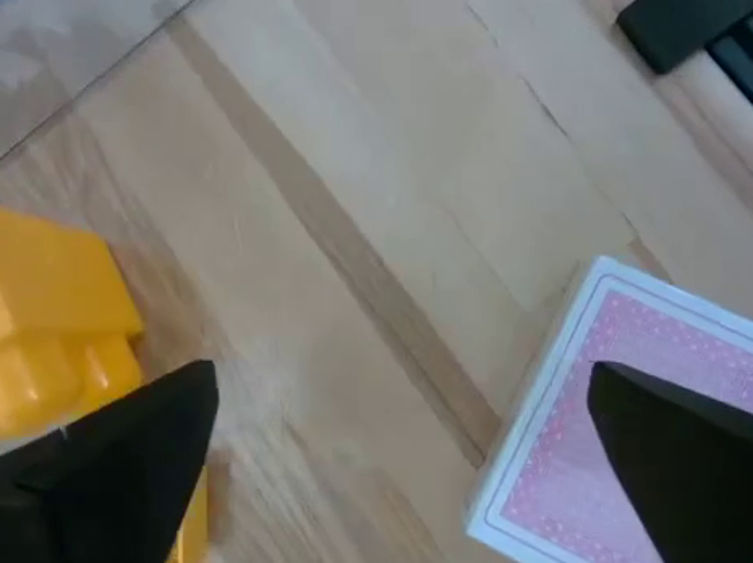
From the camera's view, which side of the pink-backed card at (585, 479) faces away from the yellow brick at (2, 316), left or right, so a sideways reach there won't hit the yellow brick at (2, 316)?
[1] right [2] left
1
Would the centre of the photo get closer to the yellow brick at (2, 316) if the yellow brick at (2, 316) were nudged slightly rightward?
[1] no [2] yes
2
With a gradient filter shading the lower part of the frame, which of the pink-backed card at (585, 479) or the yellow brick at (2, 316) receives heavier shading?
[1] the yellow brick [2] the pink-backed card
2
